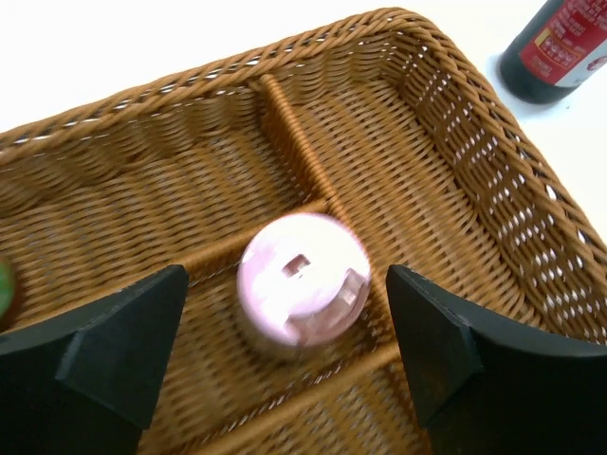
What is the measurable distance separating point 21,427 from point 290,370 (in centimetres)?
17.1

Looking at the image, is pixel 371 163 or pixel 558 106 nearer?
pixel 371 163

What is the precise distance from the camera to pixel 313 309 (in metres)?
0.128

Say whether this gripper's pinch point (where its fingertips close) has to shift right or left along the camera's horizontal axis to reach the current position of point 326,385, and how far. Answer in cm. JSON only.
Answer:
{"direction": "right", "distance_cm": 1.9}

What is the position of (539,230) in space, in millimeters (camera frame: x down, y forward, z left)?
(-1, 224, -149)

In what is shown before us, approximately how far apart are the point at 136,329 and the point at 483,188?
231 mm

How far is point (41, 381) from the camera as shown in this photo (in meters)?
0.067

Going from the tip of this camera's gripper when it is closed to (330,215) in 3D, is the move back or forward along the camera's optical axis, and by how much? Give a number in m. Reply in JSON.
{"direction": "forward", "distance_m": 0.048}

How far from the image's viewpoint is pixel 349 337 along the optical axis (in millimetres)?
230

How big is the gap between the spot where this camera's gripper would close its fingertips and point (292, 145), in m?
0.094

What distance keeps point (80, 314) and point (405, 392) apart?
7.53 inches

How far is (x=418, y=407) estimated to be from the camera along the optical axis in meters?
0.113

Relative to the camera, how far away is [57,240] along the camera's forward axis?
9.05 inches

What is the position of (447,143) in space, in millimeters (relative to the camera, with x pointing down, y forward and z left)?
(-63, 262, -107)

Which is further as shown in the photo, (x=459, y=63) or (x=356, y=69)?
(x=356, y=69)

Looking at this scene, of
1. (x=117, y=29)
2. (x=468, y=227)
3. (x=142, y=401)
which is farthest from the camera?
(x=117, y=29)

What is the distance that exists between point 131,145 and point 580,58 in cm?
31.1

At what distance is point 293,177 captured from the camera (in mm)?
243

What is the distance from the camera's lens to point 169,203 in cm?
24.5

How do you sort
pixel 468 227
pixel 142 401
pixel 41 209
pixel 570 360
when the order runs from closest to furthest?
pixel 570 360 → pixel 142 401 → pixel 41 209 → pixel 468 227

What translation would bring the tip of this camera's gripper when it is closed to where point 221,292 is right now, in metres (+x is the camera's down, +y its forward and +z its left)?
(0.021, 0.083, 0.042)

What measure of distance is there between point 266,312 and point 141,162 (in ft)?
0.542

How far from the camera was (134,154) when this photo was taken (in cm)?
23.6

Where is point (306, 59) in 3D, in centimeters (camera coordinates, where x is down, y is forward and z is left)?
(-10.9, 23.2, -0.6)

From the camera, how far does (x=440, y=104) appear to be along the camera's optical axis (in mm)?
253

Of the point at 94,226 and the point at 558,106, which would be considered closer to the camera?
the point at 94,226

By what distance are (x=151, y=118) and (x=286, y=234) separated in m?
0.133
